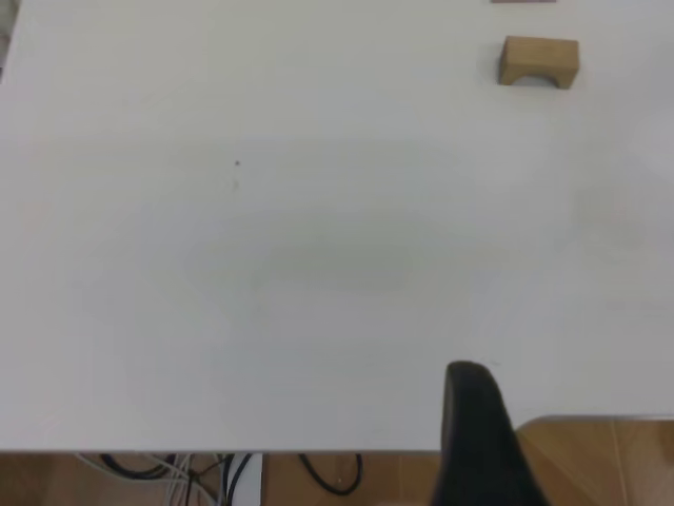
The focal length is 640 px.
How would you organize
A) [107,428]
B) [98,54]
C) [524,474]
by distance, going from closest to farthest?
[524,474]
[107,428]
[98,54]

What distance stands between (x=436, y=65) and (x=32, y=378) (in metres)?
0.408

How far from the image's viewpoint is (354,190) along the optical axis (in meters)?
0.519

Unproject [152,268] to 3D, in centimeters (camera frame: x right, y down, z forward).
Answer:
(-14.7, 0.6, 49.8)

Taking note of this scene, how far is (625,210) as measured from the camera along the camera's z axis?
0.506m

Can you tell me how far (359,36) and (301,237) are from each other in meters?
0.202

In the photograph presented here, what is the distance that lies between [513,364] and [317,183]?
20.6 centimetres

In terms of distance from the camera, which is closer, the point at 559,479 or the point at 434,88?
the point at 434,88

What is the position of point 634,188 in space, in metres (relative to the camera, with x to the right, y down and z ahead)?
(0.229, -0.057, 0.513)

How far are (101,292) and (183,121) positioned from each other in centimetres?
16.0

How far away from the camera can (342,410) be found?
17.84 inches

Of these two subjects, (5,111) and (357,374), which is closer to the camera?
(357,374)

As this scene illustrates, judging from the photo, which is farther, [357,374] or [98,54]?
[98,54]

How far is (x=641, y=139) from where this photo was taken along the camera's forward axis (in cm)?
53.0

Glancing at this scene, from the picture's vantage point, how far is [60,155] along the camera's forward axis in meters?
0.539

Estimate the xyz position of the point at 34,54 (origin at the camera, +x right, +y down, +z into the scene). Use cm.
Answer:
(-27.5, -18.4, 57.9)

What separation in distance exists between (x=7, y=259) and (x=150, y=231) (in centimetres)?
10.9

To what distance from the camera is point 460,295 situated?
0.483 m

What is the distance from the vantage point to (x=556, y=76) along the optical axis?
0.538 metres

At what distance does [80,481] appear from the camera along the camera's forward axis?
113.2cm

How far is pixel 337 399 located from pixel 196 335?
114 mm

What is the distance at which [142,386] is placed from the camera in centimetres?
46.4

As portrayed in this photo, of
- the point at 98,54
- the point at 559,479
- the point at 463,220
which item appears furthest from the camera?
the point at 559,479
